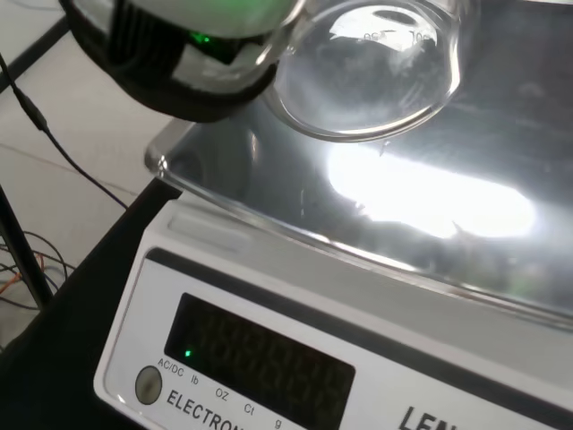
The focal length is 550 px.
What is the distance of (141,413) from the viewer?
20.9cm

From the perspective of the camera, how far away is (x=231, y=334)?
0.200 metres

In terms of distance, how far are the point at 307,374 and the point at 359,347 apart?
0.021 meters

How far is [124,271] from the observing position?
27.9 cm

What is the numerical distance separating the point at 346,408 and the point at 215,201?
0.097 m

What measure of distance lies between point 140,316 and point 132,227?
8.9 cm

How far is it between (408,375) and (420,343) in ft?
0.036

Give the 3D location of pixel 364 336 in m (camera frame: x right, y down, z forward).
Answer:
(0.025, 0.040, 0.182)

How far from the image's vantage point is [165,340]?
211 millimetres

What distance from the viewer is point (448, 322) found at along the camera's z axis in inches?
7.22

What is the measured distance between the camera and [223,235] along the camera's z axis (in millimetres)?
217

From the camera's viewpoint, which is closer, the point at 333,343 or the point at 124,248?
the point at 333,343

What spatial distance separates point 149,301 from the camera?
21.6cm

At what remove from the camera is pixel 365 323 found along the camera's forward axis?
185mm

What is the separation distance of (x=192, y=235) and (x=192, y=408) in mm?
65

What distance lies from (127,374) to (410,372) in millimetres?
110

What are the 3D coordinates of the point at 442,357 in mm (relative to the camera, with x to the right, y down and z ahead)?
(49, 45, 174)

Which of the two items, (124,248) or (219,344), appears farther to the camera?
(124,248)

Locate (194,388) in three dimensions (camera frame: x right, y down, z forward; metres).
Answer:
(-0.035, 0.064, 0.203)

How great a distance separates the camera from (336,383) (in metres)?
0.183
